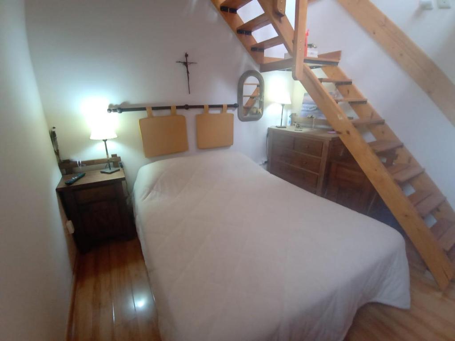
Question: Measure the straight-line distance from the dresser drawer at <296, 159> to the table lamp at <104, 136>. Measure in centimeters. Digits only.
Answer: 162.5

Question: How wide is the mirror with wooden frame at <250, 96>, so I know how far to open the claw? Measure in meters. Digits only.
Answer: 0.251

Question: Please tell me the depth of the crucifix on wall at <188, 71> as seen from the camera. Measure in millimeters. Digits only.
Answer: 2002

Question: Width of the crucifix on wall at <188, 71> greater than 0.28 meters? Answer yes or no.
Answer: No

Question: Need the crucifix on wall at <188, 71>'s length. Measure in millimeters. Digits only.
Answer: 326

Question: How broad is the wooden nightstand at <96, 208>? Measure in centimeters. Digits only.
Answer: 46.9

